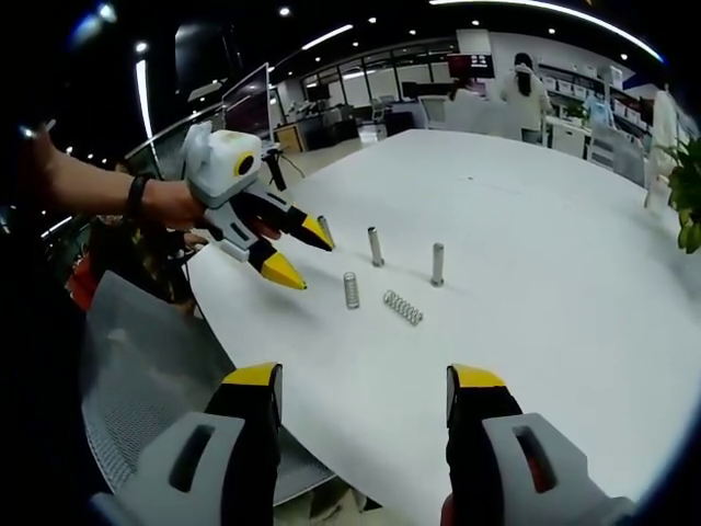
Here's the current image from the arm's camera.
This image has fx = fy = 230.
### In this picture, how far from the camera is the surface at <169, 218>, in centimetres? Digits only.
20.5

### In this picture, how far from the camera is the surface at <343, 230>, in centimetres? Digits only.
41.0

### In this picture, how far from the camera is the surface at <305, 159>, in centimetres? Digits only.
407.3

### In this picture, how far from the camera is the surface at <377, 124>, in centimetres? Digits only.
449.9

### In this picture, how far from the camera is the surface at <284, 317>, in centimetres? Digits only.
28.7

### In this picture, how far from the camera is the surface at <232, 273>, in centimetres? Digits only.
38.9

